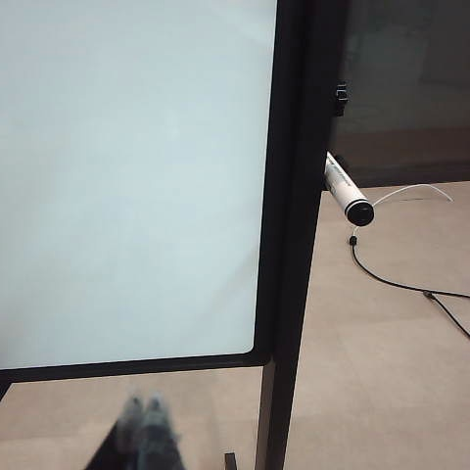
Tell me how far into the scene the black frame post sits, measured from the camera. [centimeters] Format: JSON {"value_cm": 32.3}
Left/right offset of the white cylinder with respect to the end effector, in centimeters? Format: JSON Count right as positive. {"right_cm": 10.4}
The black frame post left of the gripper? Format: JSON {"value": false}
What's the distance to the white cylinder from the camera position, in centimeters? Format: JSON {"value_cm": 27.4}
